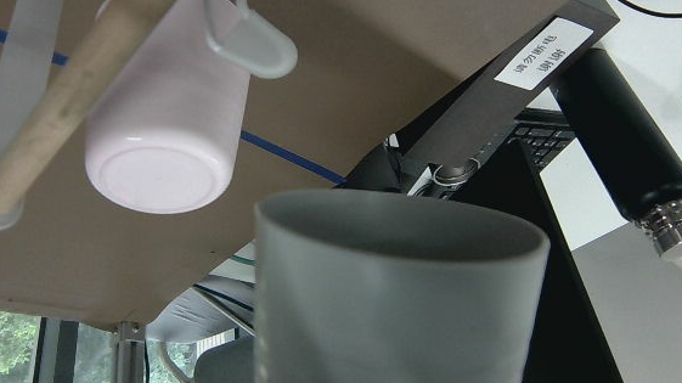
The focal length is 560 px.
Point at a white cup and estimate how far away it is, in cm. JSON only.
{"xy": [395, 298], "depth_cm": 11.5}
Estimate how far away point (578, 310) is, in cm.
39.1
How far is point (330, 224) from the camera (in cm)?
16.7
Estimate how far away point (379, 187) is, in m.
0.679
